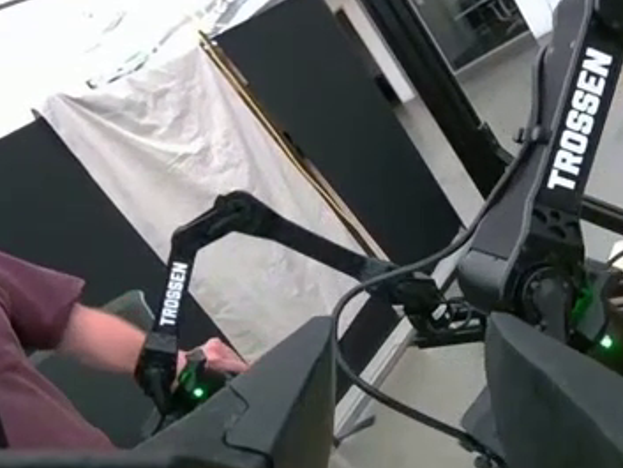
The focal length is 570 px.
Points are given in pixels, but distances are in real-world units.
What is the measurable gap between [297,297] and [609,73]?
2.132m

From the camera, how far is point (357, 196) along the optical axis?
9.288ft

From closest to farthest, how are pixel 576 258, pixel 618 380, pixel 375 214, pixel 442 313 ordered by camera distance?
1. pixel 618 380
2. pixel 576 258
3. pixel 442 313
4. pixel 375 214

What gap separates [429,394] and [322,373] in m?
2.356

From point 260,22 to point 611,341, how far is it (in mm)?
2695

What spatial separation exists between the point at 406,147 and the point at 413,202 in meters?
0.327

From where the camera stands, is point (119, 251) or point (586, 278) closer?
point (586, 278)

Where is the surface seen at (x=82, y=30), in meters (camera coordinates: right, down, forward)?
(-0.935, -0.832, 2.393)

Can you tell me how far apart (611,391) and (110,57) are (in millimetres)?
2642

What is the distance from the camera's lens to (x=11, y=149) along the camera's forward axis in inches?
76.42

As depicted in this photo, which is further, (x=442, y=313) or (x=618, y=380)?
(x=442, y=313)

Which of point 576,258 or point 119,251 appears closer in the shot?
point 576,258

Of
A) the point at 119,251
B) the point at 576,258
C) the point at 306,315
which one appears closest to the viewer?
the point at 576,258

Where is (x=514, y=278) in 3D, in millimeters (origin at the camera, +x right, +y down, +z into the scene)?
(126, 27, 343)

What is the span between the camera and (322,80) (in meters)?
2.913

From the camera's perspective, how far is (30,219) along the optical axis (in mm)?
1905

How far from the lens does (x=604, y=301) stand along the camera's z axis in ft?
1.188

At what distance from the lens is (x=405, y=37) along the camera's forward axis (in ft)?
2.035

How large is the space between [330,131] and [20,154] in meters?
1.414

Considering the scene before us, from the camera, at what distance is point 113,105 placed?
2.215 m

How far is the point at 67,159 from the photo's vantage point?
2.047m

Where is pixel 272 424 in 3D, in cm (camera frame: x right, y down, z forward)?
(-0.4, 2.2, 6.4)

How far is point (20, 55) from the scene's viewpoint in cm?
218.0
